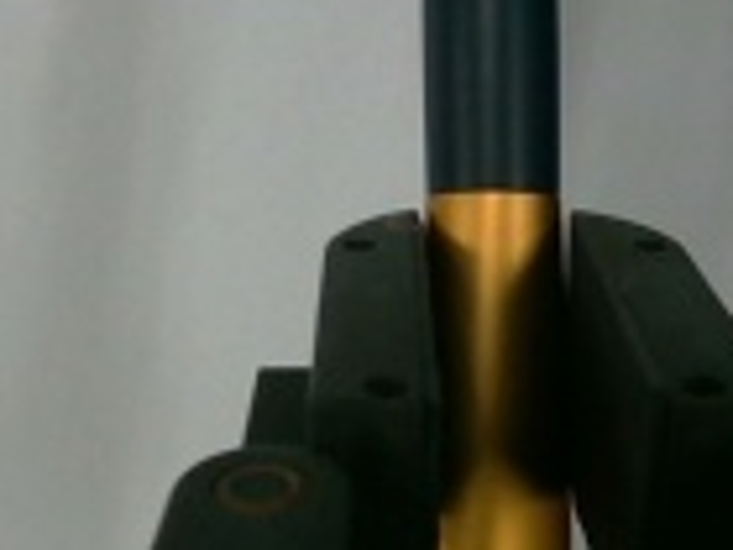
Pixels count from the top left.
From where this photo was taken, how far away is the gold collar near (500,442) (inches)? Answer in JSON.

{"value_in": 3.5}

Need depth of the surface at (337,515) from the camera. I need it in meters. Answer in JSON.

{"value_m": 0.063}

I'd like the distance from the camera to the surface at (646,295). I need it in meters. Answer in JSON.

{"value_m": 0.080}

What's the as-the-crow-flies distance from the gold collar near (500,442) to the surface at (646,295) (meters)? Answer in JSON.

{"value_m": 0.018}

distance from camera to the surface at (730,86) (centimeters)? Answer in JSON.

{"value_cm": 19.5}

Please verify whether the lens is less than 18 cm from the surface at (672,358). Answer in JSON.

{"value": true}

